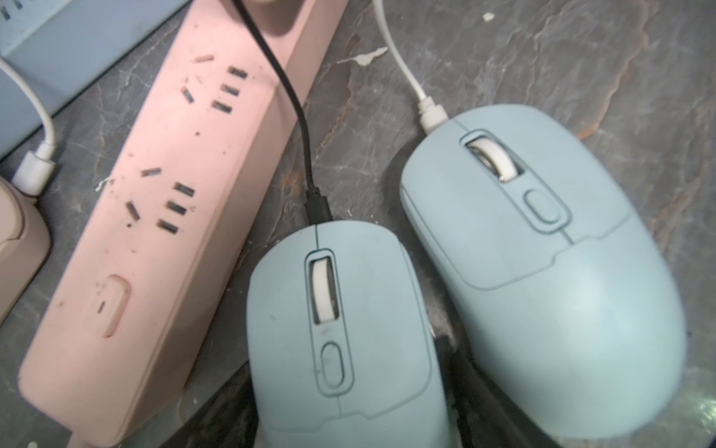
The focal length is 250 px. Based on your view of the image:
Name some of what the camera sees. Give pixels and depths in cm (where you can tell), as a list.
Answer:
- white cable [430,112]
- smaller wireless mouse [336,326]: 6.9 cm

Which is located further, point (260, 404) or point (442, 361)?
point (442, 361)

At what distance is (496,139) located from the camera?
82 millimetres

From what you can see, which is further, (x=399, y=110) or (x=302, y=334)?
(x=399, y=110)

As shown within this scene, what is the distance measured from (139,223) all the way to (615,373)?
5.70 inches

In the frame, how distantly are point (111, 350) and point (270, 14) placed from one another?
0.378 ft

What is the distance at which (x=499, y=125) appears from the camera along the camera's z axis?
0.085 meters

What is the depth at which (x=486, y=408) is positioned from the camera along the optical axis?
0.070 metres

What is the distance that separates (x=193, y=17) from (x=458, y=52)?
0.108 meters

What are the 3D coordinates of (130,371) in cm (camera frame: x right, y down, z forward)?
(-7.2, 4.4, 8.0)

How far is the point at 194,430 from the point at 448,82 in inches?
5.58

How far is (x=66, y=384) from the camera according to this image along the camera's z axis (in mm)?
82

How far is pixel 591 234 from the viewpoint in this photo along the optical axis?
67 mm

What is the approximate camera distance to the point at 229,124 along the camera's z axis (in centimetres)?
8.6

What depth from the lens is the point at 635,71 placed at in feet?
0.343

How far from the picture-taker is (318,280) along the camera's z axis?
0.074 meters

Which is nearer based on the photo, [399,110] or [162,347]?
[162,347]

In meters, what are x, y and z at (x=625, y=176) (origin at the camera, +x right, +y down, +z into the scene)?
(0.108, -0.018, 0.101)
